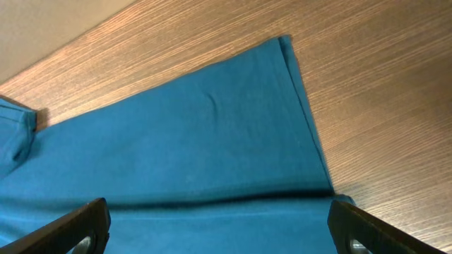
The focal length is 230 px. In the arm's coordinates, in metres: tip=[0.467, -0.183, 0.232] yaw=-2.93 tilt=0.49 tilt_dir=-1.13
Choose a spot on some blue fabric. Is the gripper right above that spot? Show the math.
Blue fabric: at (200, 148)
Going straight down, the gripper lands at: (244, 158)
Error right in the image ≈ -0.066 m
Error up in the image ≈ 0.014 m
Image right, in the arm's axes = (cos(yaw), sin(yaw)) = (cos(-2.93), sin(-2.93)) = (-0.978, -0.210)
Image up, in the arm's axes = (-sin(yaw), cos(yaw)) = (0.210, -0.978)
Move = error right · image right + error up · image up = -0.066 · (-0.978, -0.210) + 0.014 · (0.210, -0.978) = (0.067, 0.000) m
New position = tip + move = (0.467, -0.183) + (0.067, 0.000) = (0.534, -0.183) m
Distance to move = √(0.067² + 0.000²) = 0.067 m
Lined up (within 0.02 m)? 0.067 ≥ 0.02, so no
